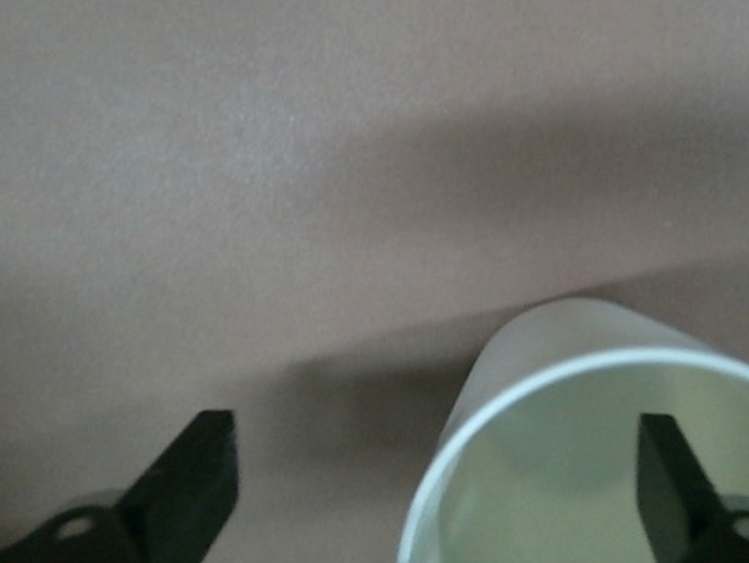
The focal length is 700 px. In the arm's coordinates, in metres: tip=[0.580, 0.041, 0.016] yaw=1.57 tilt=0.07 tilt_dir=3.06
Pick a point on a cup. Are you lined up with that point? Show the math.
Cup: at (524, 522)
Where the gripper would land: (436, 453)
Gap right in the image ≈ 0.022 m
Gap up in the image ≈ -0.025 m
Image right, in the arm's axes = (cos(yaw), sin(yaw)) = (cos(1.57), sin(1.57)) = (0.001, 1.000)
Image up, in the arm's axes = (-sin(yaw), cos(yaw)) = (-1.000, 0.001)
Move = gap right × image right + gap up × image up = 0.022 × (0.001, 1.000) + (-0.025) × (-1.000, 0.001) = (0.025, 0.022) m
Target = tip + move = (0.580, 0.041) + (0.025, 0.022) = (0.605, 0.063) m
Distance to move = √(0.025² + 0.022²) = 0.033 m
Lined up (within 0.02 m)? 0.033 ≥ 0.02, so no
